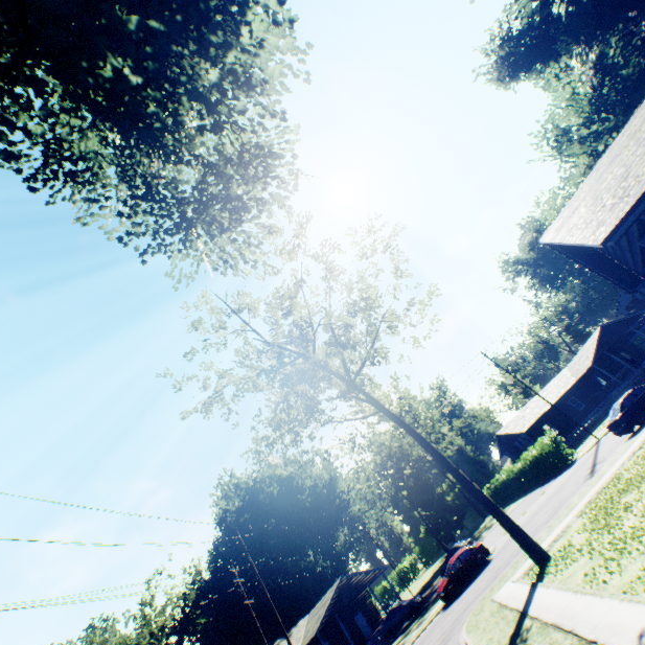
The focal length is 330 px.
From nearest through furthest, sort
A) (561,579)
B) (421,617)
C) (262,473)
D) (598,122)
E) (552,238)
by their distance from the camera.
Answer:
(552,238)
(561,579)
(598,122)
(421,617)
(262,473)

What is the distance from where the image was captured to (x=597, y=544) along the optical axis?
1138 centimetres

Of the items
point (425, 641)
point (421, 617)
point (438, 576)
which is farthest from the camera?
point (438, 576)

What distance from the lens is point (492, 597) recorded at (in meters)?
15.7

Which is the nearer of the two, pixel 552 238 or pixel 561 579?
pixel 552 238

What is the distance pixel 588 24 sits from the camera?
1656 centimetres

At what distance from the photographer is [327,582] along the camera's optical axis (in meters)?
48.8

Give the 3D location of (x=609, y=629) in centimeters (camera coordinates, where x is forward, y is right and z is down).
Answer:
(712, 612, 656)

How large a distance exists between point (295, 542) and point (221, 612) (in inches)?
535

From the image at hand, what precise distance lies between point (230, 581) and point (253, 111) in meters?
60.0

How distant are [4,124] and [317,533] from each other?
206ft

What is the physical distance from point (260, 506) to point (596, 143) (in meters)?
59.9

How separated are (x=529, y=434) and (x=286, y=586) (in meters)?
37.9

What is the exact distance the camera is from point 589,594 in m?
8.98

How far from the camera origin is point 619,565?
9.22 m

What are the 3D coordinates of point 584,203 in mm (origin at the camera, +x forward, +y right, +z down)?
(7102, 5500, -2500)

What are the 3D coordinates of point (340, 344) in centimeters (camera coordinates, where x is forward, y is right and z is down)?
(1667, 87, 110)

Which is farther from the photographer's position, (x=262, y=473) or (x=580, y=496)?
(x=262, y=473)

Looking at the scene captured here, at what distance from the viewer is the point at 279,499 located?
2406 inches

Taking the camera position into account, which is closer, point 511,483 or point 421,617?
point 421,617

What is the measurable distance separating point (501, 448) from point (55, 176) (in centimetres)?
5741

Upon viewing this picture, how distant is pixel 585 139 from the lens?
17.6 m

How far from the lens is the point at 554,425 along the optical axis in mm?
41244
